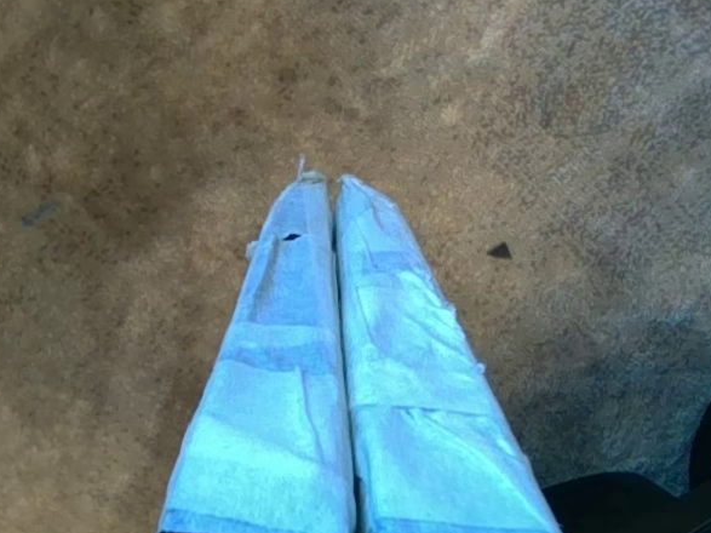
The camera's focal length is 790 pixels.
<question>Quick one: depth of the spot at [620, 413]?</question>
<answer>About 0.558 metres</answer>
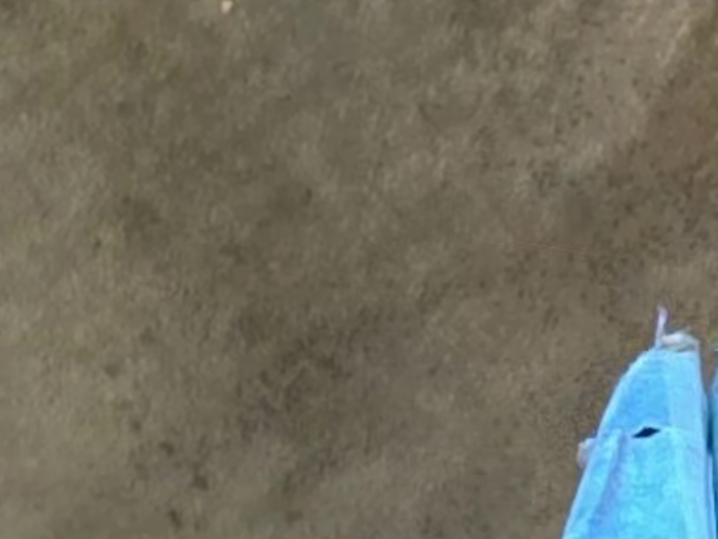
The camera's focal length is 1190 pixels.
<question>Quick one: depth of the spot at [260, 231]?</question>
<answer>About 0.527 metres</answer>
